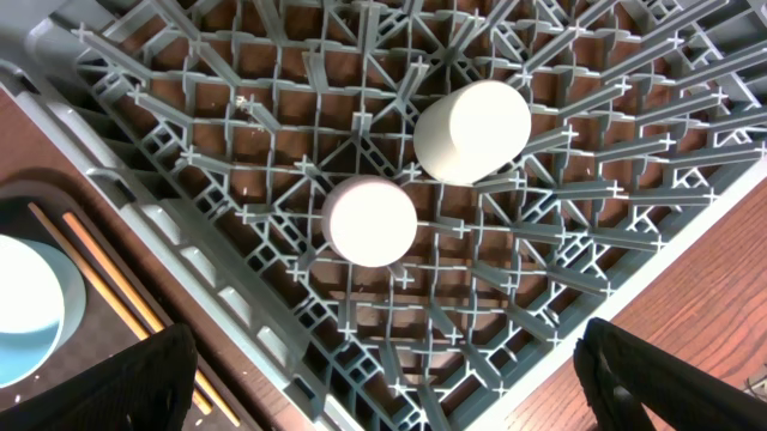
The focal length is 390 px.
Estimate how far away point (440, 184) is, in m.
0.348
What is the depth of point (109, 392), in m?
0.067
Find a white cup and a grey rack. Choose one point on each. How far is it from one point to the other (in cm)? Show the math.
White cup: at (472, 127), depth ≈ 25.7 cm
Grey rack: at (158, 119), depth ≈ 33.1 cm
Gap across the image ≈ 25.2 cm
Depth gap = 33.1 − 25.7 = 7.4 cm
Distance = √(gap across the image² + depth gap²) = √(25.2² + 7.4²) = 26.3 cm
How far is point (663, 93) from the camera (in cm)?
36.9
